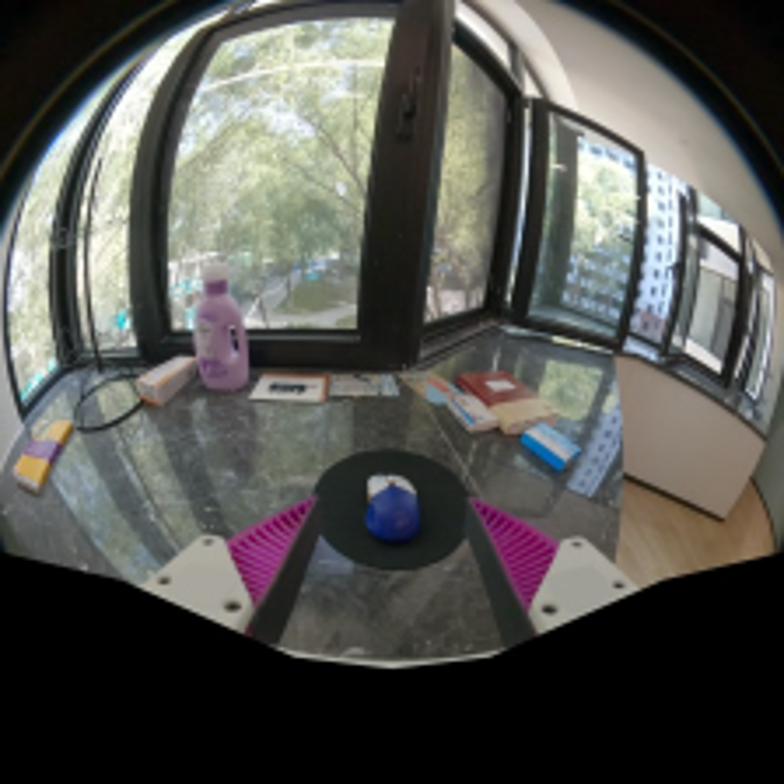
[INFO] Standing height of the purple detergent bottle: 25.4 cm.
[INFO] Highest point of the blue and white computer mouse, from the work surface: 4.6 cm.
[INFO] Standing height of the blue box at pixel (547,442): 2.5 cm.
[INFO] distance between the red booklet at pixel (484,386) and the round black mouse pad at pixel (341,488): 40.8 cm.
